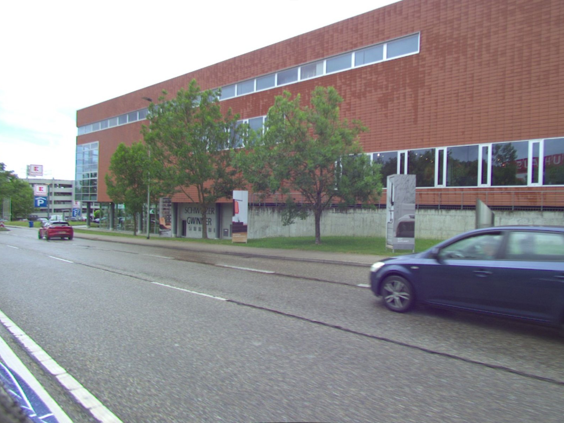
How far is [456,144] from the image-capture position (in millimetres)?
21365

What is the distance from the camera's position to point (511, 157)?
106 feet

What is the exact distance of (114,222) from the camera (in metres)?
51.8

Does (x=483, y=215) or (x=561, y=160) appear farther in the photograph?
(x=561, y=160)

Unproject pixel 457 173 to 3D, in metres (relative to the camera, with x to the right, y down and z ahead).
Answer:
(13.42, -2.78, 26.30)

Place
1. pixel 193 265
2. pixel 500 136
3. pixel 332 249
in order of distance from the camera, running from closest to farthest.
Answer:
pixel 193 265 → pixel 332 249 → pixel 500 136

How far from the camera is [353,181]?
16.5m

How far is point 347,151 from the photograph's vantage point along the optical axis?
15.9 meters

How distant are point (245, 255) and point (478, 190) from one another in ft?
47.7

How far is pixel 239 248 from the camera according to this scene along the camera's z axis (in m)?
18.3

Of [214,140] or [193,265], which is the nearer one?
[193,265]

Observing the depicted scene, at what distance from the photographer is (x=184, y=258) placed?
14.6m

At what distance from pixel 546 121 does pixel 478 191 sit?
193 inches

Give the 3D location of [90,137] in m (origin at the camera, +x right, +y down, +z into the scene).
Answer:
(-27.96, -10.56, 52.65)

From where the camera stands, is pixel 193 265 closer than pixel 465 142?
Yes

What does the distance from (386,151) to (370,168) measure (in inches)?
384

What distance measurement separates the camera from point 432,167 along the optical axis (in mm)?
27448

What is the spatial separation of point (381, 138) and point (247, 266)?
16.3 metres

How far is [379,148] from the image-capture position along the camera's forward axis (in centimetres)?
2451

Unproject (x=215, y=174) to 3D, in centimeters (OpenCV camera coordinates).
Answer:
(-466, -253, 2505)

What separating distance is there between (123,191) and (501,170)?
36099 millimetres

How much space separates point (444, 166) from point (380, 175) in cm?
776

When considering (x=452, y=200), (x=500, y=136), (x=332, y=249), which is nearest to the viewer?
(x=332, y=249)
